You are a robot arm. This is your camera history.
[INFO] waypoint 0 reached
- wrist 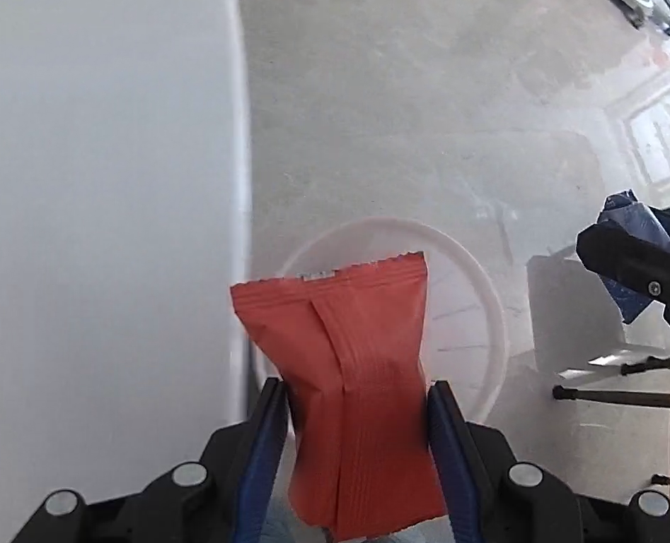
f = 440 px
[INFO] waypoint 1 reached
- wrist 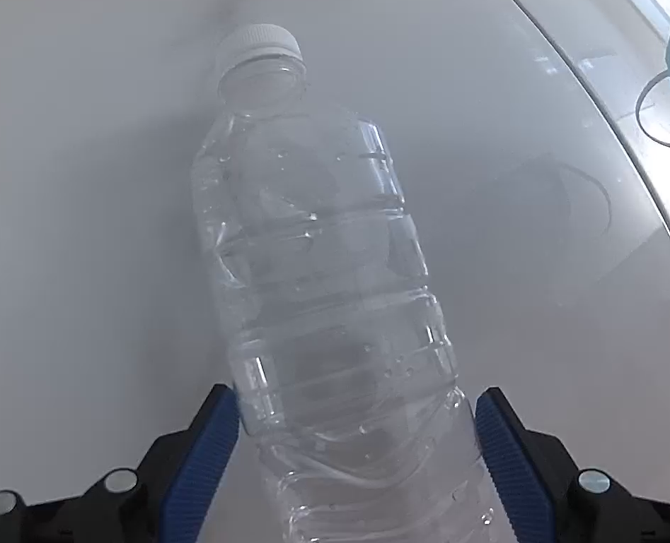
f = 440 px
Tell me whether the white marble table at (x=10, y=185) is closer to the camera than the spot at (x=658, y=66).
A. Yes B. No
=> A
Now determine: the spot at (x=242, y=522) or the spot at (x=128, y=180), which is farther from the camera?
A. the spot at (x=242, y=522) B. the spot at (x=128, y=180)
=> B
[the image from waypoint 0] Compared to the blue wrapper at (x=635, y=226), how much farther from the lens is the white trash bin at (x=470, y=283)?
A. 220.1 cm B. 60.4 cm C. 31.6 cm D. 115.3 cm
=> C
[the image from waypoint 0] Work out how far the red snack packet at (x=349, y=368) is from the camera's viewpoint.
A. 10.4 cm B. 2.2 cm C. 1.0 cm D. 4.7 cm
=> A
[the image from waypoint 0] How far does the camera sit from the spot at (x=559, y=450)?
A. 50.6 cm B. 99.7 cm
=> B
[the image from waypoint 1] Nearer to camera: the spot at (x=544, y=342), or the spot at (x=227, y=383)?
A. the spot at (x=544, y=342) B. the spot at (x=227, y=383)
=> B
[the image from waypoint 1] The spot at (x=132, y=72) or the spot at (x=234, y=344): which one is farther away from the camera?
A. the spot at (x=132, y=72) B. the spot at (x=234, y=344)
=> A
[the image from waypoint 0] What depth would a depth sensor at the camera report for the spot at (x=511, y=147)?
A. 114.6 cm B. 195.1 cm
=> A
